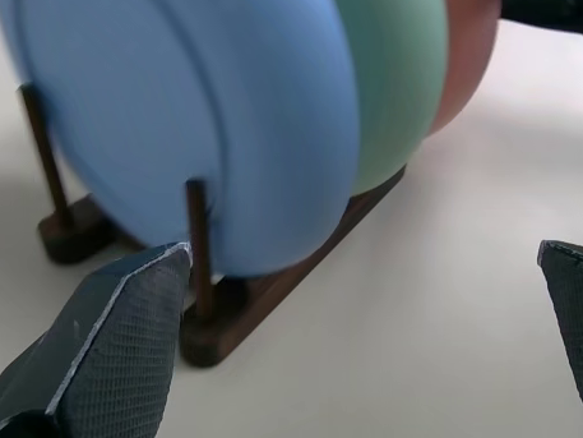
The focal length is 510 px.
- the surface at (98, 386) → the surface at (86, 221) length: 8.9 inches.
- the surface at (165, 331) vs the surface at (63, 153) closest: The surface at (165, 331).
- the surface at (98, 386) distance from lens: 2.6 inches.
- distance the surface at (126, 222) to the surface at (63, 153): 1.7 inches.
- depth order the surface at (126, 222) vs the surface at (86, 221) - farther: The surface at (86, 221).
